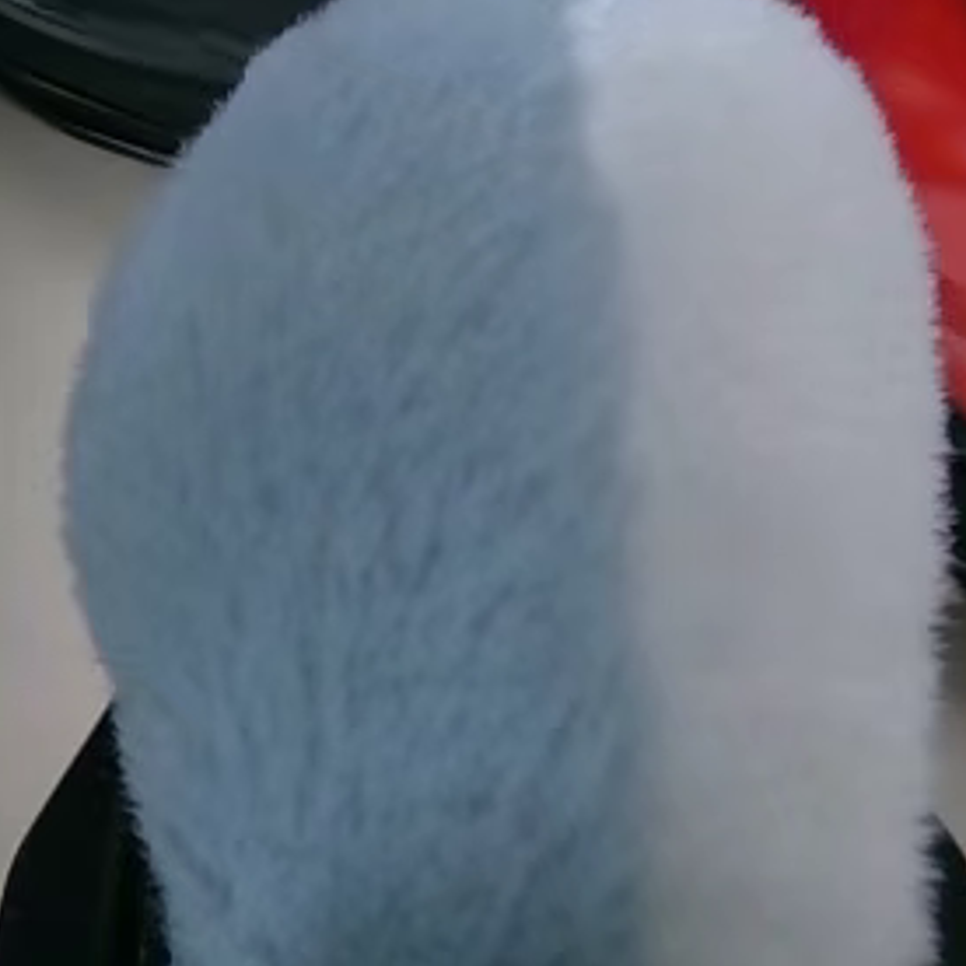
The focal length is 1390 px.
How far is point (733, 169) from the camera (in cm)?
5.8
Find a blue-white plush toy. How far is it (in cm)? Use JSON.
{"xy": [509, 411], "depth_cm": 5.5}
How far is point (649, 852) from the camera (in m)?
0.053
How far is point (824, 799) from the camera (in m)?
0.056
